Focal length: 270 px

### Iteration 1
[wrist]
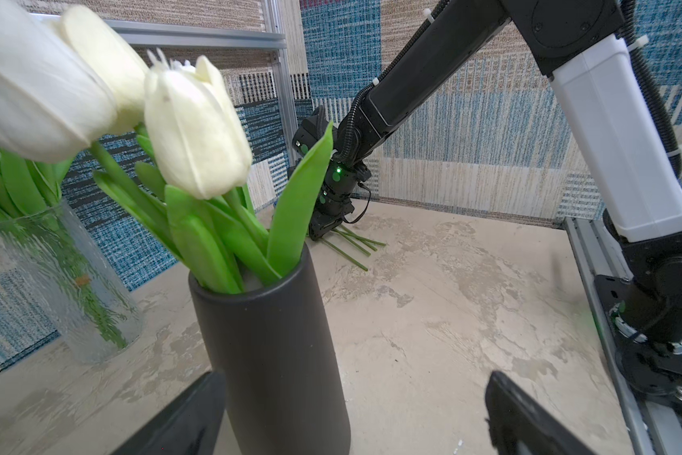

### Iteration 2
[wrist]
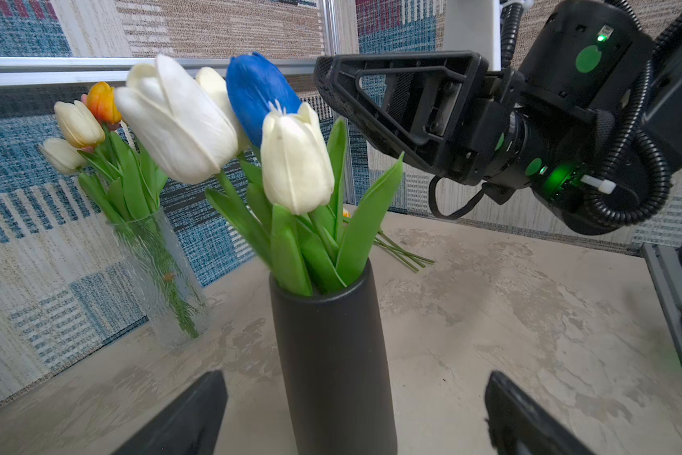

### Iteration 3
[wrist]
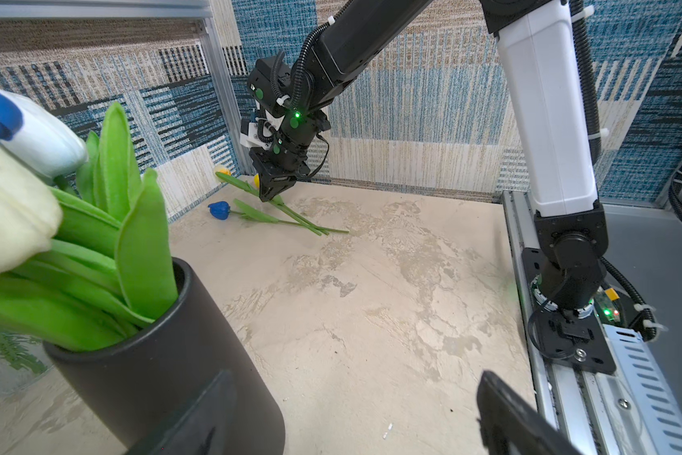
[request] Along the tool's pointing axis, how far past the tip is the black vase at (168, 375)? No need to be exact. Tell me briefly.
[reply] Roughly 0.04 m.
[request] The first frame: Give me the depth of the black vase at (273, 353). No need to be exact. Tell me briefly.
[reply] Its depth is about 0.16 m.
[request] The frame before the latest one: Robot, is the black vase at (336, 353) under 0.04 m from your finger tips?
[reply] No
